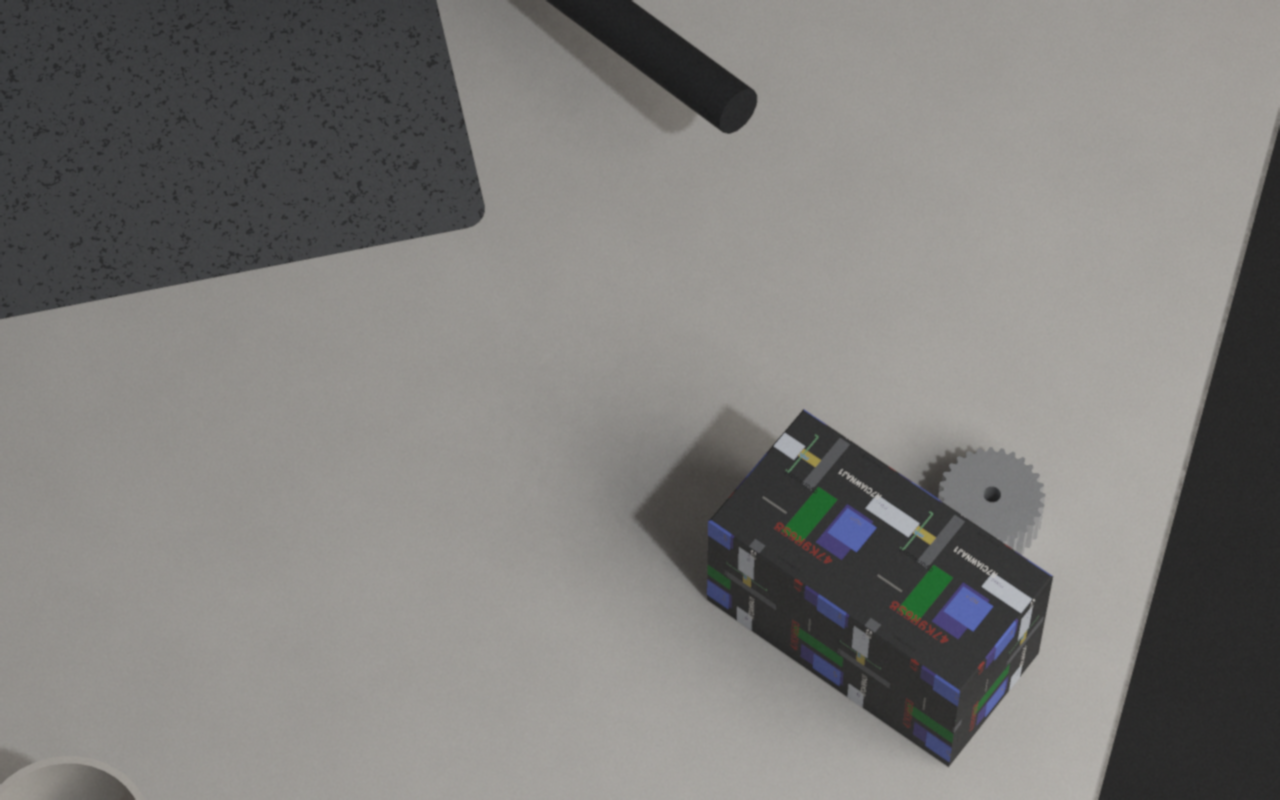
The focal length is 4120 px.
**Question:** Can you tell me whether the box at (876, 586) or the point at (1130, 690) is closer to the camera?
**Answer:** box at (876, 586)

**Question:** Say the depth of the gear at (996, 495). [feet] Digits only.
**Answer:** 5.5

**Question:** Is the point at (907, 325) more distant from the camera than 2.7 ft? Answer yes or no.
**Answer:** Yes.

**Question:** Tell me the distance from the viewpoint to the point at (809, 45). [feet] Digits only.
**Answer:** 5.9

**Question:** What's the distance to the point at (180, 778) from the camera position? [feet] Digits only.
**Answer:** 5.4

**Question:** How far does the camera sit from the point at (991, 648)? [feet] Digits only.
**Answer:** 5.2

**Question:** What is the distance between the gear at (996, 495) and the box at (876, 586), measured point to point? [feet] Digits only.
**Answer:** 0.3

